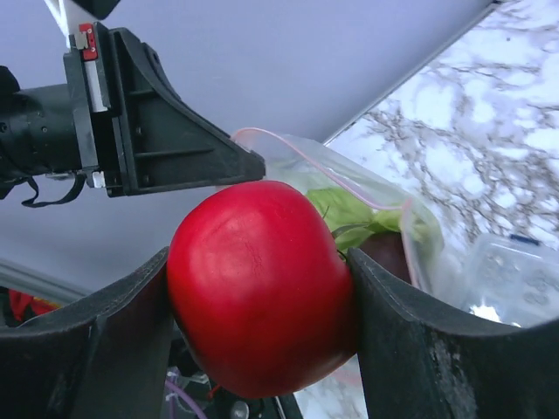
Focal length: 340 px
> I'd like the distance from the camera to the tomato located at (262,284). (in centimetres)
Around 10.1 centimetres.
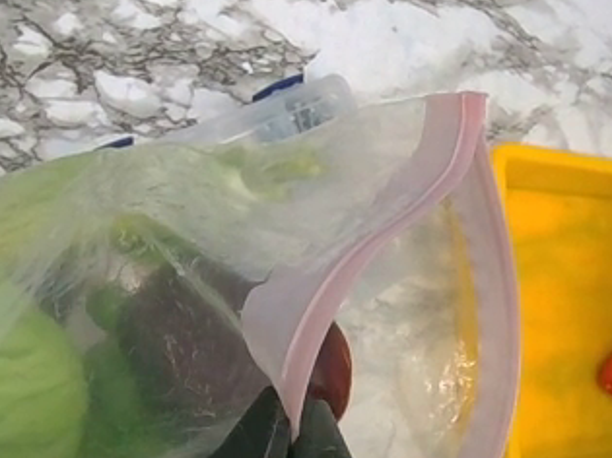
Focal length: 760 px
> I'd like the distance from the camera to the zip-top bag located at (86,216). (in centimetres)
Around 25.1 centimetres.
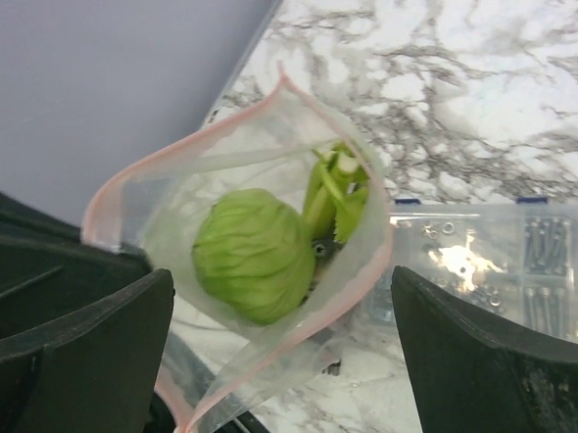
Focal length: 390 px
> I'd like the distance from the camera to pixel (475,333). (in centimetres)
Around 8.1 centimetres.
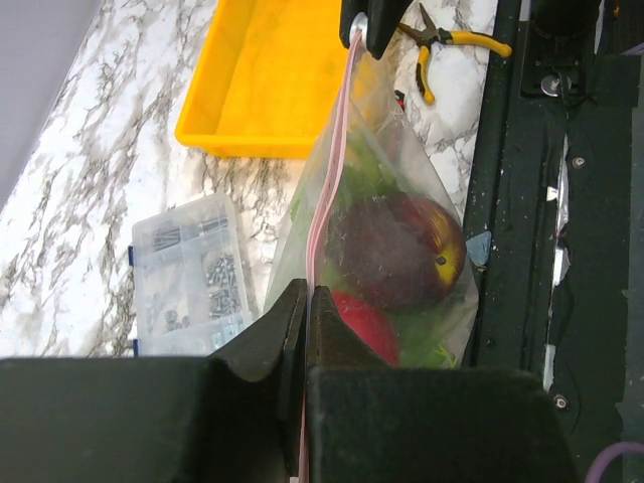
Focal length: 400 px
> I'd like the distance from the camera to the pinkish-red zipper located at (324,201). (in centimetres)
Around 16.7 centimetres.
